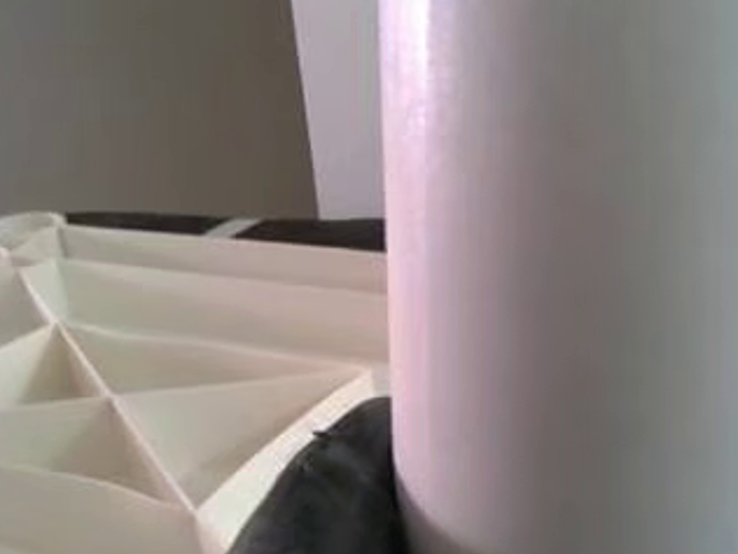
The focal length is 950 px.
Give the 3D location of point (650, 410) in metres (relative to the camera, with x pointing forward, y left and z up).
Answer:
(0.059, -0.018, -0.009)

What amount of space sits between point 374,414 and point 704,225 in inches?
1.45

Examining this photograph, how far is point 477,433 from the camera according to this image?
0.211 ft

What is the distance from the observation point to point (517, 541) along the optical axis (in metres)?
0.063

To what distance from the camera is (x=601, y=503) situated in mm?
60

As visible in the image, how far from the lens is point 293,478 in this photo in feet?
0.242

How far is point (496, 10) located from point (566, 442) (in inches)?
1.10

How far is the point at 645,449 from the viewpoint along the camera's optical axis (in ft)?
0.194

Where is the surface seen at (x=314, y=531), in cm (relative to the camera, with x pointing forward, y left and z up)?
(6.7, 0.4, -1.8)

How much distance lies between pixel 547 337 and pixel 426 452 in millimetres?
14

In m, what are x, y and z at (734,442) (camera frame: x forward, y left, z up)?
(0.060, -0.024, -0.011)

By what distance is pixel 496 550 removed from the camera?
2.54 inches

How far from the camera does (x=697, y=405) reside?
0.193 ft

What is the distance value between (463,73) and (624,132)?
12 millimetres

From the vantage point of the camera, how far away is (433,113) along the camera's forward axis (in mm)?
65

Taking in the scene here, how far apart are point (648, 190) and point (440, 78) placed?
0.053 ft

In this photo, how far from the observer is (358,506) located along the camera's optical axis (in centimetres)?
7.0
